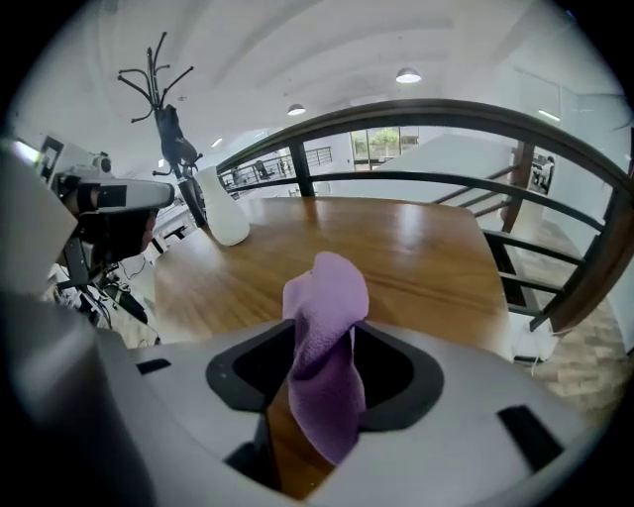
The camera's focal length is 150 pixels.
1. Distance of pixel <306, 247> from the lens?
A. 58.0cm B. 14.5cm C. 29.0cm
C. 29.0cm
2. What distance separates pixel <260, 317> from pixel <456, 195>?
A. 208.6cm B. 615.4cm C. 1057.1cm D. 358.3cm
A. 208.6cm
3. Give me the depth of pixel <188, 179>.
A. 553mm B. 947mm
A. 553mm
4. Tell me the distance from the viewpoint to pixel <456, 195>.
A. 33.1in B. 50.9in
B. 50.9in
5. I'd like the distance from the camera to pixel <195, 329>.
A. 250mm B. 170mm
B. 170mm
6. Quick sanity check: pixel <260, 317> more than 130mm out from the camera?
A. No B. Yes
B. Yes
